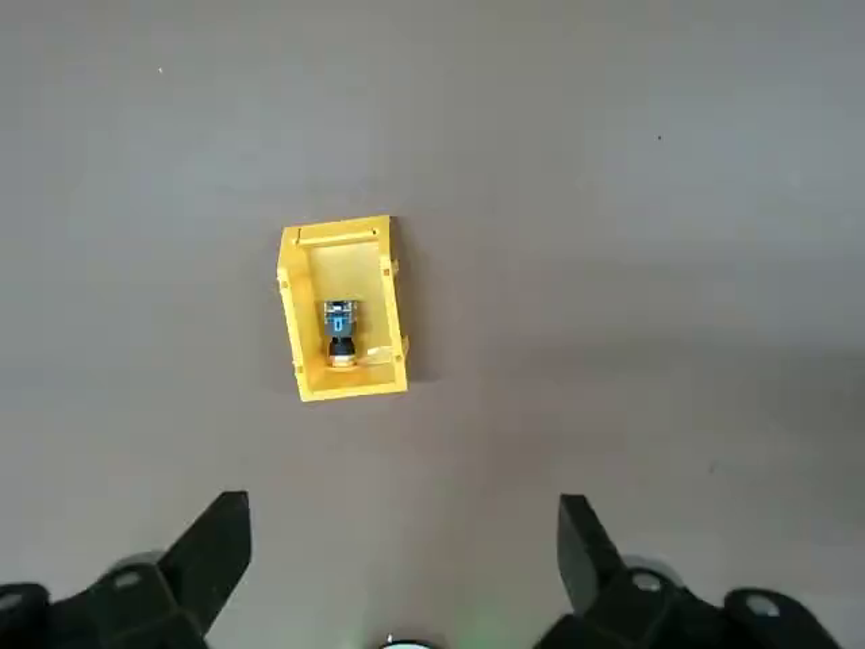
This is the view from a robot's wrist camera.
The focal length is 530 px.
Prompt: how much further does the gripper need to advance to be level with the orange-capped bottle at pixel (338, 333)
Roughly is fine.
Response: Roughly 16 in.

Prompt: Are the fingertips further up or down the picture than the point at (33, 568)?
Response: The fingertips are further up in the picture.

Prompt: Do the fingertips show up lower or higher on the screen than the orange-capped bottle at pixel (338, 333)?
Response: In the photo, the fingertips appear lower than the orange-capped bottle at pixel (338, 333).

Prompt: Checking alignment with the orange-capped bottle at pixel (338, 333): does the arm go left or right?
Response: Confirmed: left.

